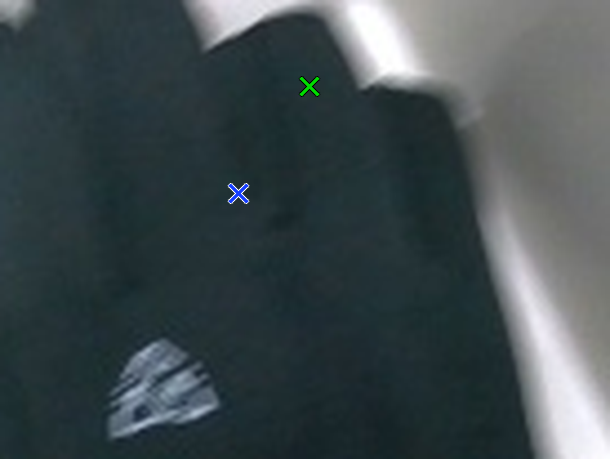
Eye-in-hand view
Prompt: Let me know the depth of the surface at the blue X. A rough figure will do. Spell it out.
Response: twenty-three centimetres

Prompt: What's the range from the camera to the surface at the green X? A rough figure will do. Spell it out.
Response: twenty-four centimetres

